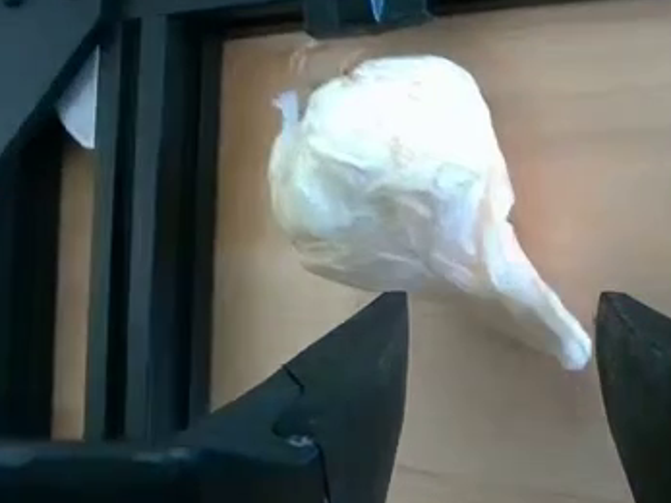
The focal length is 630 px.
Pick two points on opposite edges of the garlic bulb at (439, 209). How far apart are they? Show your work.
Physical size ≈ 3.7 cm
Opposite edges: (409, 291), (483, 94)
Size in the image = √((483 − 409)² + (291 − 94)²) = 210 px
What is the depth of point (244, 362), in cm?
16.0
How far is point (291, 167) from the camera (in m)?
0.104
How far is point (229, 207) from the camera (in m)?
0.162
